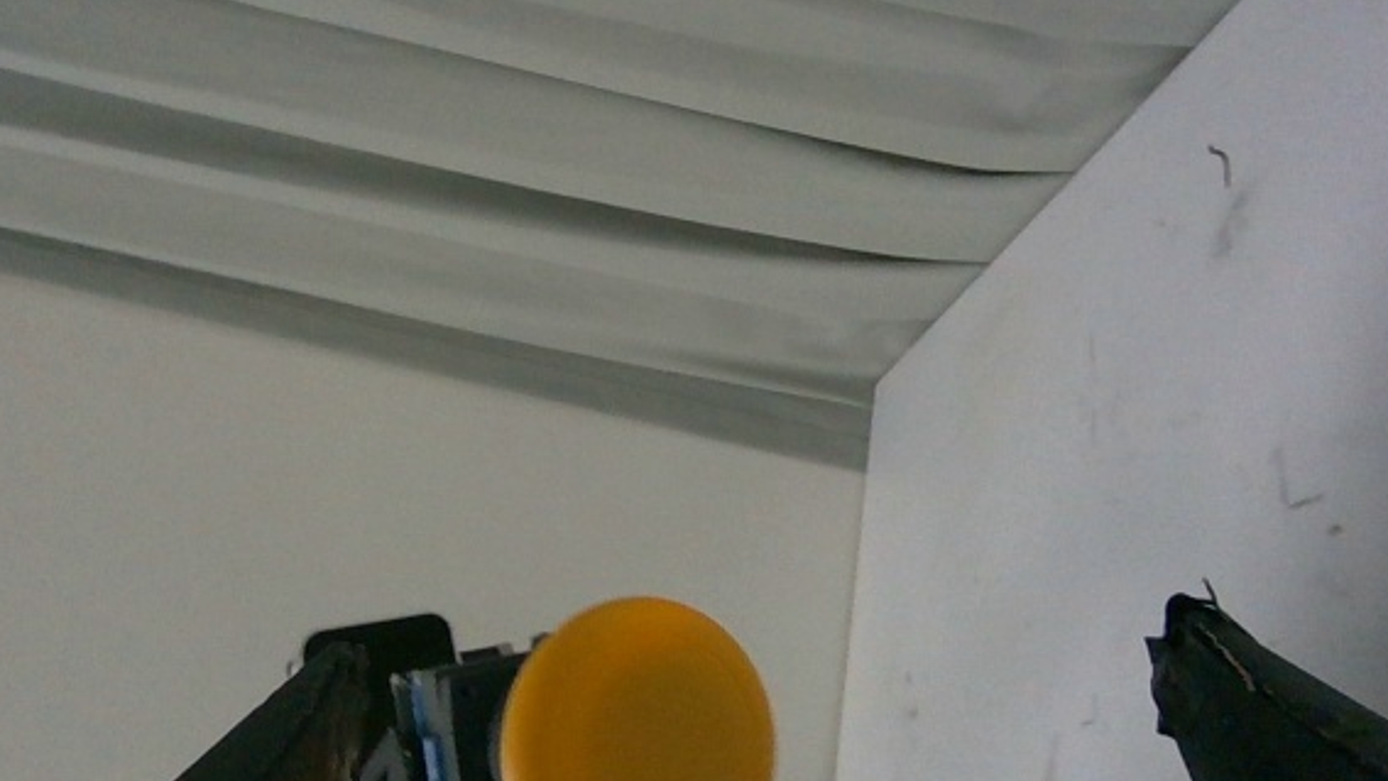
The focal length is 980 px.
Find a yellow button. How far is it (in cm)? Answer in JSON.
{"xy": [637, 716], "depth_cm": 12.0}
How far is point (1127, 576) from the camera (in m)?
0.51
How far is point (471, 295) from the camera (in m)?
0.88
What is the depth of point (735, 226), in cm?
71.9
